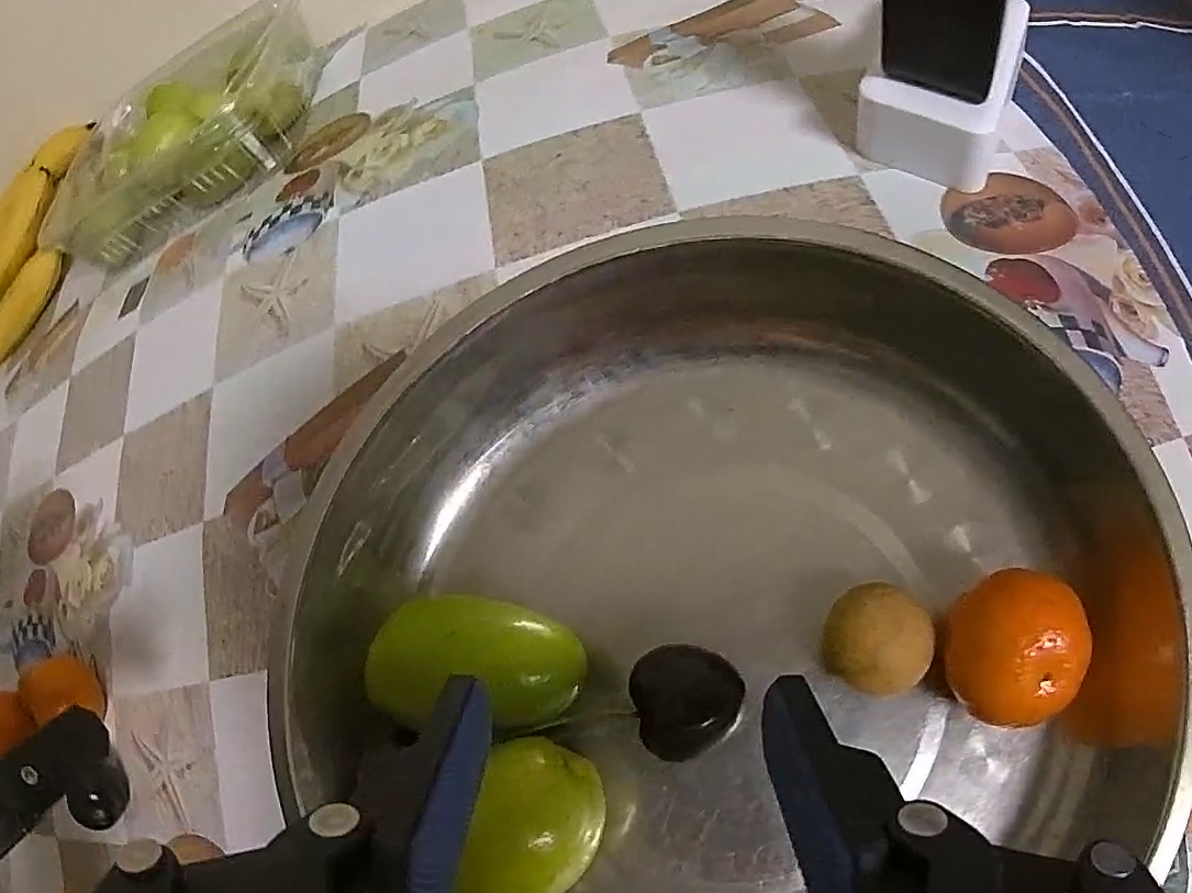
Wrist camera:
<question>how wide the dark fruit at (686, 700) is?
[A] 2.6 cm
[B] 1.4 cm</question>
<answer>[A] 2.6 cm</answer>
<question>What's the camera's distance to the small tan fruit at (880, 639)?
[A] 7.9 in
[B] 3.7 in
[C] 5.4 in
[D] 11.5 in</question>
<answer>[C] 5.4 in</answer>
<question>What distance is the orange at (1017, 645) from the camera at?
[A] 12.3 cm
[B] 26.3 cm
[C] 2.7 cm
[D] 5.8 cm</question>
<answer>[A] 12.3 cm</answer>
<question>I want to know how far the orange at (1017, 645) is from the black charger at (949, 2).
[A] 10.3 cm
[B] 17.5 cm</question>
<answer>[B] 17.5 cm</answer>
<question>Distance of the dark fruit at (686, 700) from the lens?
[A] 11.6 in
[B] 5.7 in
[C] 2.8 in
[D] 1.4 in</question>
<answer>[B] 5.7 in</answer>
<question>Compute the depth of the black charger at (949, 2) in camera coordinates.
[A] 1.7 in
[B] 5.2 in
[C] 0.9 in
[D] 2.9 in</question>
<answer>[B] 5.2 in</answer>
